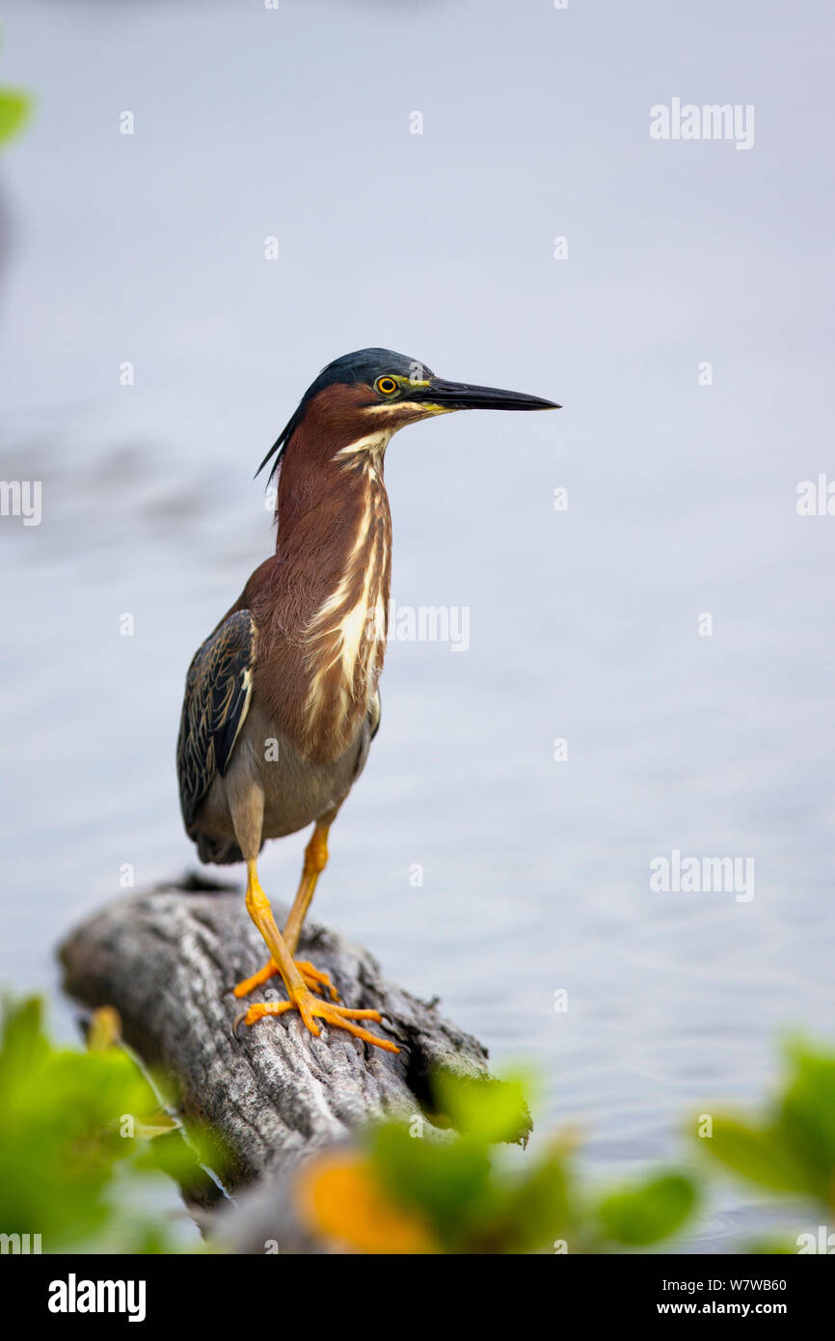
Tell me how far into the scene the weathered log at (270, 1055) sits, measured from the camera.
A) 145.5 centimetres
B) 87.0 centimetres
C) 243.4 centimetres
B) 87.0 centimetres
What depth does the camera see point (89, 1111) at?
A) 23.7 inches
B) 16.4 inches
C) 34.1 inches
B) 16.4 inches
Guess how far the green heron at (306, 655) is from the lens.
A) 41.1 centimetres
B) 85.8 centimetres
B) 85.8 centimetres
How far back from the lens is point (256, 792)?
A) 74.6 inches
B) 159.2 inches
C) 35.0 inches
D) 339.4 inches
C) 35.0 inches
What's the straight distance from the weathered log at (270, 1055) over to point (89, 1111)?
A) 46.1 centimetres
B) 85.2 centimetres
A) 46.1 centimetres
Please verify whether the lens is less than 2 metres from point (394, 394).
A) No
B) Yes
B) Yes
